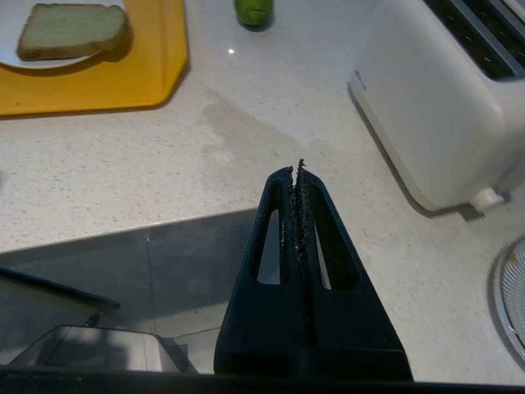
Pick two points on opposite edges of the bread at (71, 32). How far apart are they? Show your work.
True size ≈ 13.6 cm
Edges: (22, 32), (124, 32)
Apparent size = 124 − 22 = 102 px
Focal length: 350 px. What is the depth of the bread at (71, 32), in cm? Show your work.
Distance = focal length × true size ÷ apparent size = 350 × 13.6 ÷ 102 = 46.7 cm
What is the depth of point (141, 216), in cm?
38.9
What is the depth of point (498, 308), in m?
0.349
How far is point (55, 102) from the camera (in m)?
0.452
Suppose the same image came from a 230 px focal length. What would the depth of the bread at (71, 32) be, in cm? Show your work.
Distance = focal length × true size ÷ apparent size = 230 × 13.6 ÷ 102 = 30.7 cm
